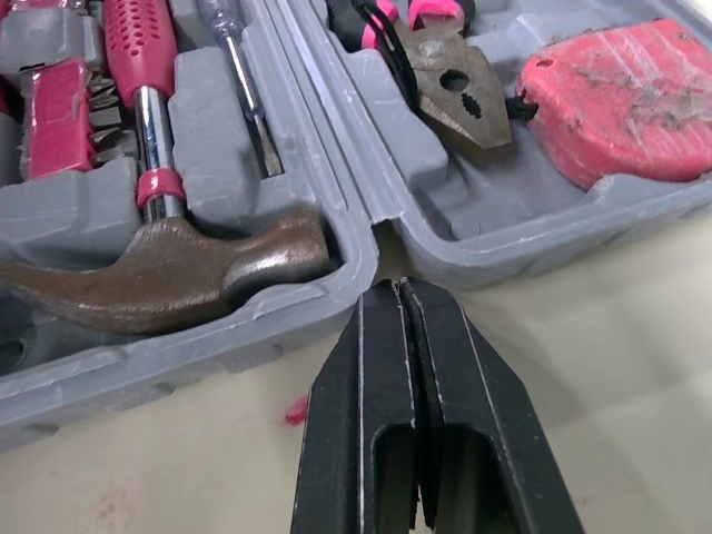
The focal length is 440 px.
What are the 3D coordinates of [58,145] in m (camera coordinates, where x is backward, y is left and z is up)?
(-0.119, 0.083, 0.033)

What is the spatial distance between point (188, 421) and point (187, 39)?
5.17 inches

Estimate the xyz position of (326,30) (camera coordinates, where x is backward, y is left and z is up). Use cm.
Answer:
(-14.2, 1.0, 7.7)

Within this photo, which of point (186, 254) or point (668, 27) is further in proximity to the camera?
point (668, 27)

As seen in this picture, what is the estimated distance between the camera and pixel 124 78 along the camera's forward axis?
0.436ft

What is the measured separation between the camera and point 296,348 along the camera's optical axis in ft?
0.348

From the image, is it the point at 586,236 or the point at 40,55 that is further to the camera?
the point at 40,55

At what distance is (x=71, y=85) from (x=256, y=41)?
0.058 m

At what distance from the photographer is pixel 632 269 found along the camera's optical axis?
0.369ft

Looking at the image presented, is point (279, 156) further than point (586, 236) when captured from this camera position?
Yes

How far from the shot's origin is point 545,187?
0.400ft

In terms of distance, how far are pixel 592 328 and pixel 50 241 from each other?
0.136 metres

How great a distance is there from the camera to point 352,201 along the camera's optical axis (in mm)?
109

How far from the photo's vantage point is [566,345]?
0.106 metres

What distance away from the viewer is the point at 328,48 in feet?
0.444

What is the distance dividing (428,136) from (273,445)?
8.9cm

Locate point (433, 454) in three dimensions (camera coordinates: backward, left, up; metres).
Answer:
(-0.060, -0.010, -0.026)

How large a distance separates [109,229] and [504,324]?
0.334 ft

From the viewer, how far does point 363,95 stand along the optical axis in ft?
0.423

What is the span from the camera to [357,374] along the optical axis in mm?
66

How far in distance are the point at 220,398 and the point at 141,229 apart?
4.5cm
